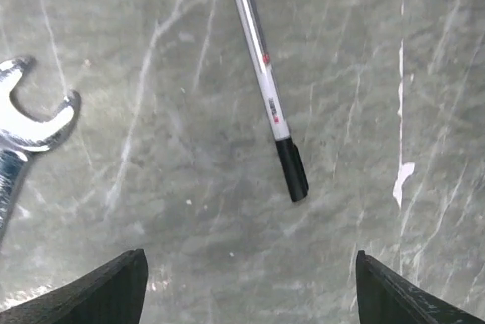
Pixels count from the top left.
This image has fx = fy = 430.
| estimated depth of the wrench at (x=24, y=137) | 23.5 cm |
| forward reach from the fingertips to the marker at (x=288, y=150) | 12.3 cm |
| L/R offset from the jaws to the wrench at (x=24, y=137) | Left: 12.9 cm |
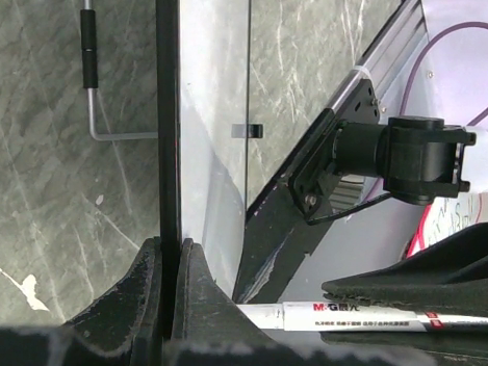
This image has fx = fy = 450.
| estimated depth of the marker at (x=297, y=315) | 15.3 cm |
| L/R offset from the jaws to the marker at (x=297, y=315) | Right: 4.0 cm |
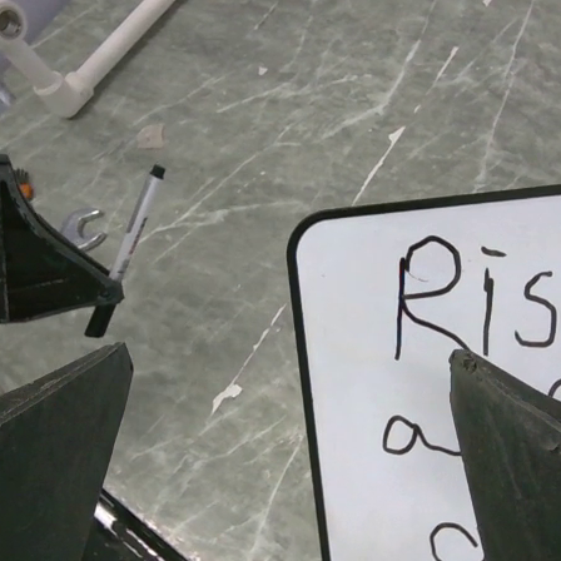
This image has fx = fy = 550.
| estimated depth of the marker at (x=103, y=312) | 42.0 cm |
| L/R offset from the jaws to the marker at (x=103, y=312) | Left: 15.2 cm |
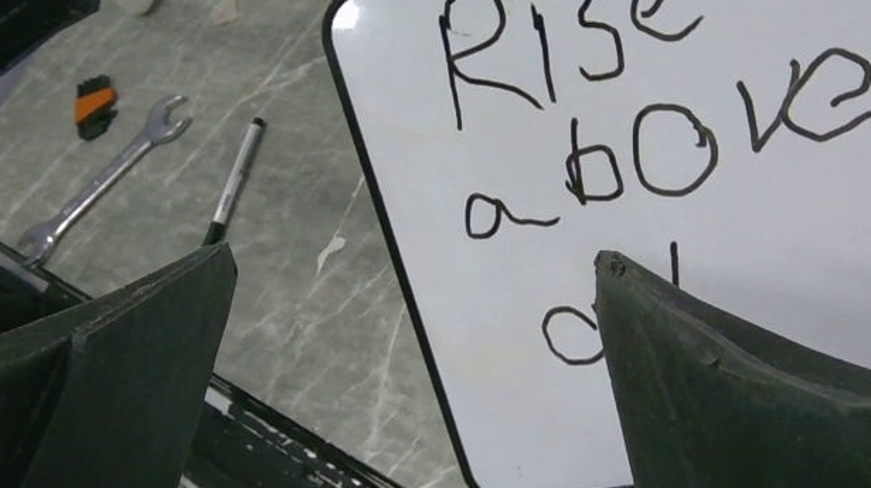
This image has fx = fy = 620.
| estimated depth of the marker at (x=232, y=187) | 53.4 cm |
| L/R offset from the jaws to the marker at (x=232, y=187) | Left: 16.9 cm |
